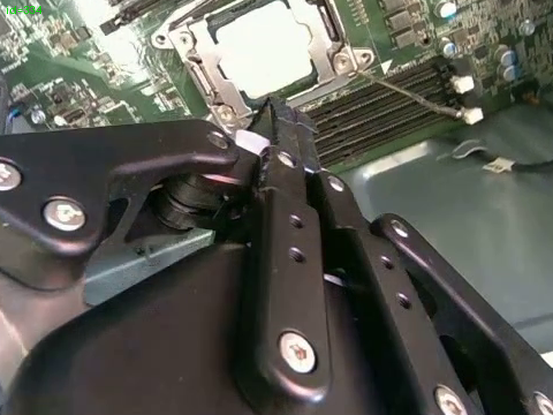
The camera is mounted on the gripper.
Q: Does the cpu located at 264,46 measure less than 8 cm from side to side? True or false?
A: True.
